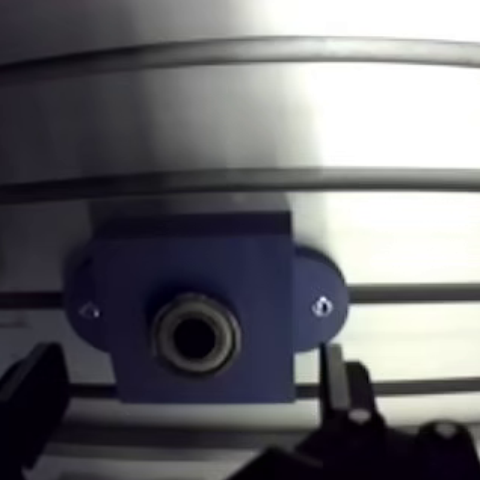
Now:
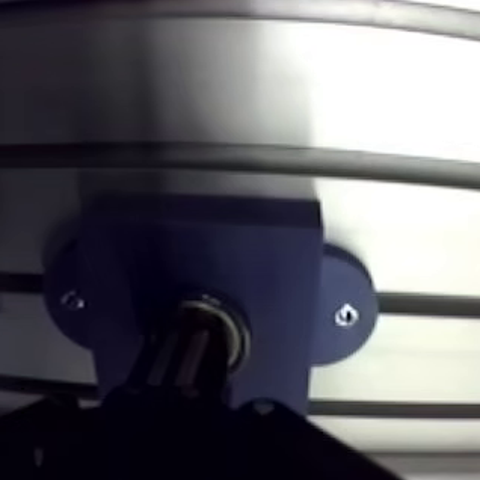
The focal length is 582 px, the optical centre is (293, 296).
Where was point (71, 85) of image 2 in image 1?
[76, 129]
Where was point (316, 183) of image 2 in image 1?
[288, 196]
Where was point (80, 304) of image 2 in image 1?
[96, 313]
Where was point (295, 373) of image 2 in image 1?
[280, 361]
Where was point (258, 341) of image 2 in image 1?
[247, 335]
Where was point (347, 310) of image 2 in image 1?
[323, 302]
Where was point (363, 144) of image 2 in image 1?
[324, 160]
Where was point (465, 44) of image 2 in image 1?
[405, 68]
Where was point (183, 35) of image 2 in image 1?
[168, 82]
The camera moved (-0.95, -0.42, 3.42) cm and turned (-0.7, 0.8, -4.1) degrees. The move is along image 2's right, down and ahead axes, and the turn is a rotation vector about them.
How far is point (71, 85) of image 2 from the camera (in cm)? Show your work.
Same point in image 1: (76, 129)
Lens distortion: too large to triangulate
Depth by eye ≈ 16.8 cm
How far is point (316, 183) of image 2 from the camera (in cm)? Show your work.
Same point in image 1: (288, 196)
Lens distortion: small
Without the rotation = (288, 196) rotated by (0.7, -0.8, 4.1) degrees = (287, 188)
Parallax in x = 287 − 316 = -29 px
Pixels from centre = 287 − 293 = -6 px
Depth = (focal length × move right − pixels from centre × move ahead) / parallax = (582 × (-0.95) − (-6) × 3.42) / (-29) = (-552.9 − (-20.52)) / (-29) = -532.38 / (-29) = 18.4 cm
